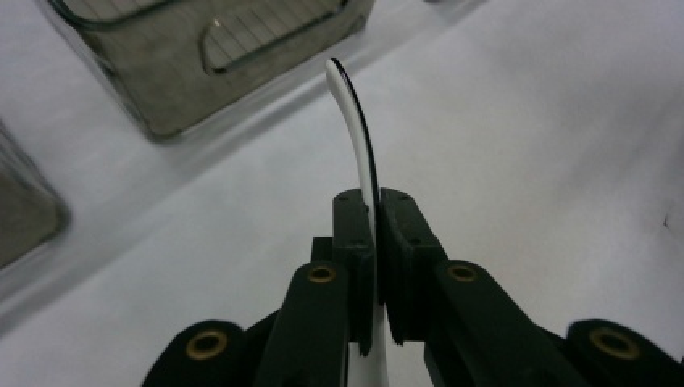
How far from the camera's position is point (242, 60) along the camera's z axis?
0.16 m

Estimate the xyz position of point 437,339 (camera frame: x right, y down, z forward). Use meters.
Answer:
(0.020, 0.030, 0.070)

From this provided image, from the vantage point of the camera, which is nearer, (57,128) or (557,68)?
(57,128)

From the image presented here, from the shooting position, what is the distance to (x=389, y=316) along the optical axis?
0.09 meters

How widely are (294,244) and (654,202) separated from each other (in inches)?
9.53

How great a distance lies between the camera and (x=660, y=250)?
0.22 metres

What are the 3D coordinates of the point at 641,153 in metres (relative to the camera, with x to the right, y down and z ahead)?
(0.213, -0.028, 0.245)

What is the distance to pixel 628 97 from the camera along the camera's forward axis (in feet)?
0.86

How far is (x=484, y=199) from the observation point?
202mm

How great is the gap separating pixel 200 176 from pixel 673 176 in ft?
1.02

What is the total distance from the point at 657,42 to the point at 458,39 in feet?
0.64

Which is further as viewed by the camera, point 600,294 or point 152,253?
point 600,294

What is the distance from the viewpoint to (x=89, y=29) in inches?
3.97

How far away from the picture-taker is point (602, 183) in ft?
0.75

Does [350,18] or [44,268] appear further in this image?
[350,18]

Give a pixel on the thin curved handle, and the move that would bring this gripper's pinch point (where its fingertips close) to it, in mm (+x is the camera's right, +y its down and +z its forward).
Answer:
(349, 105), offset (-8, -30, -19)

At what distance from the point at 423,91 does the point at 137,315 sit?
0.633 ft

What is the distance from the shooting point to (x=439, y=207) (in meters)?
0.19
